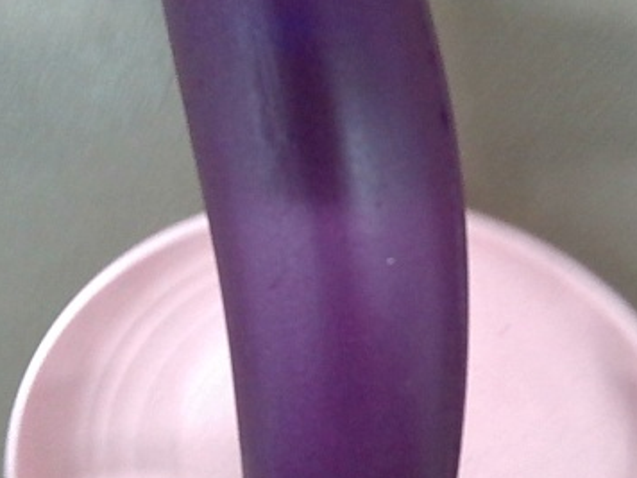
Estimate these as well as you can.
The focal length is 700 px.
depth order the pink plate @ [589, 407] vs the purple eggplant @ [337, 230] - farther	The pink plate
depth order point [385, 174] vs point [526, 389] - farther	Point [526, 389]
depth order point [254, 8] vs point [77, 140] - farther	Point [77, 140]
depth order point [43, 432] vs point [530, 289] - farther	Point [43, 432]
depth to point [582, 292]	16 centimeters
spatial distance point [526, 389] to point [77, 140]	14 centimeters
